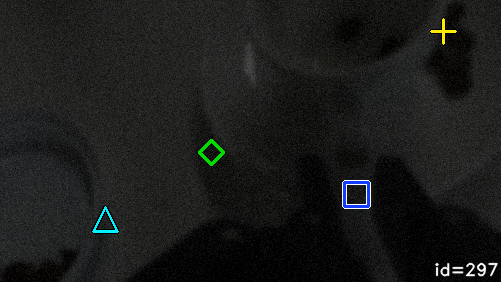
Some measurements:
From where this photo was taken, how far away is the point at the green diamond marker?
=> Maybe 232 millimeters.
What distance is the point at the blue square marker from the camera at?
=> I'd say 196 millimeters.
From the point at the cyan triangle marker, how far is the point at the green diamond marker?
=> That's roughly 52 millimeters.
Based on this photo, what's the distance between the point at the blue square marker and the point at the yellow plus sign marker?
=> That's roughly 70 millimeters.
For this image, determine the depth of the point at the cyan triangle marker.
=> Its depth is about 235 millimeters.
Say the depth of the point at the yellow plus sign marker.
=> 211 millimeters or so.
